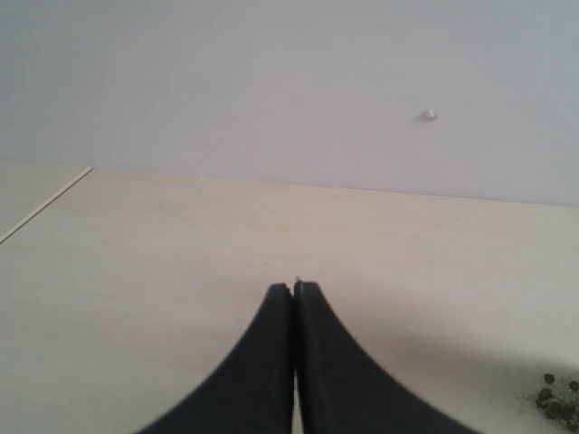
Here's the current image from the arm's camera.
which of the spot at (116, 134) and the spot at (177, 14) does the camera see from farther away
the spot at (116, 134)

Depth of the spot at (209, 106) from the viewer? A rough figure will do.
65 cm

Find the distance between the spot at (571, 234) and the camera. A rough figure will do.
60 cm

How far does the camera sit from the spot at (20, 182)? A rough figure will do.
67 cm

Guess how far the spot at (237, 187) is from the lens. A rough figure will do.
69 cm

